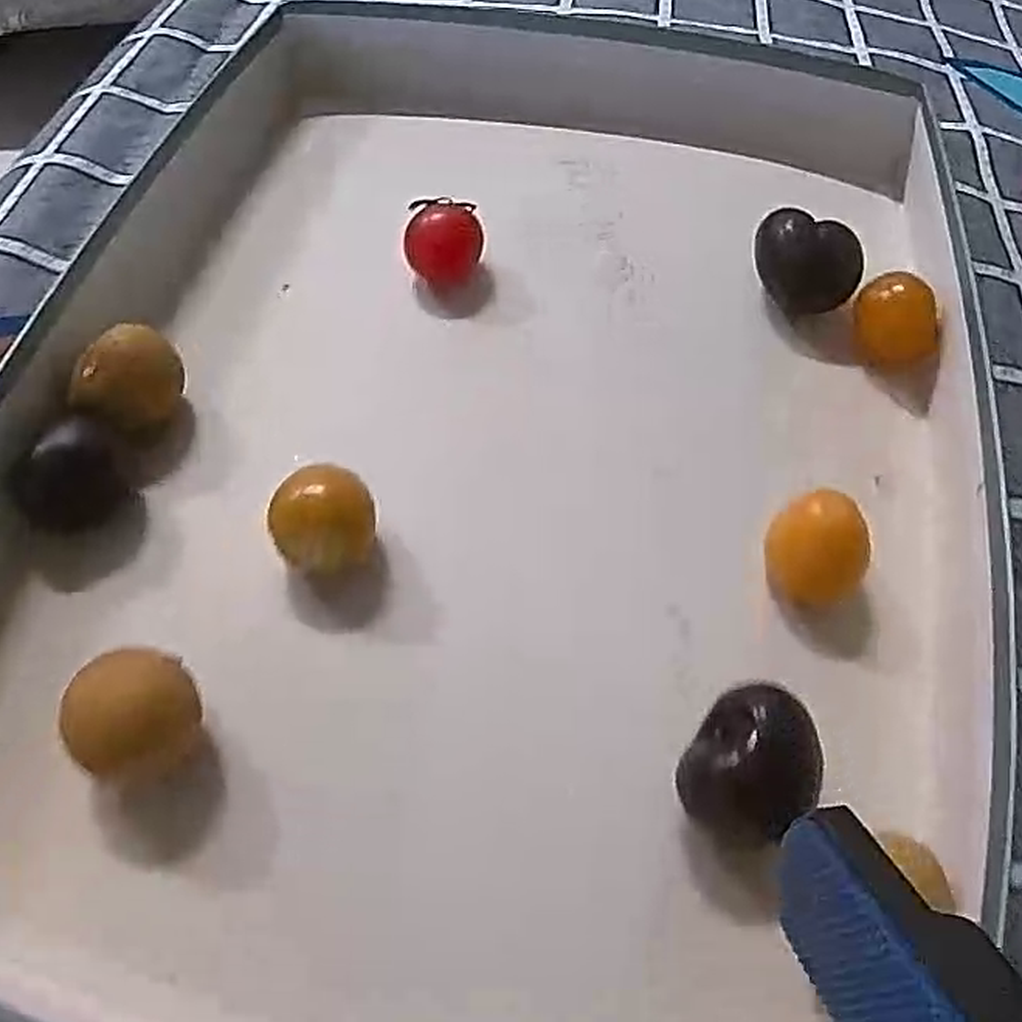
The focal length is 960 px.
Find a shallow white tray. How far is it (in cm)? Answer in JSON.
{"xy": [433, 928], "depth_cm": 15.8}
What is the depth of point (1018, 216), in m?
0.244
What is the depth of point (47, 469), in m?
0.199
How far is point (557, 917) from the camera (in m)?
0.157
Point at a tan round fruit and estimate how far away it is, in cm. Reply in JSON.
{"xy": [132, 718], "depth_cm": 16.2}
